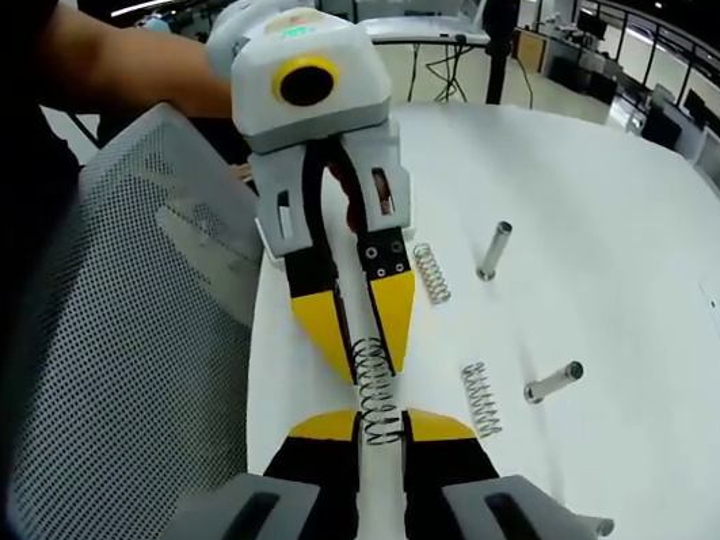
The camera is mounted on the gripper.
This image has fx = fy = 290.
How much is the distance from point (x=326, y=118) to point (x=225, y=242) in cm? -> 20.2cm.
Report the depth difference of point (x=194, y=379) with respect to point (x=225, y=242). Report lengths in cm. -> -8.8cm.
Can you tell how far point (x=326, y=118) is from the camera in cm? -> 12.2cm.
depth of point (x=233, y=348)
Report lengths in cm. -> 24.5cm.
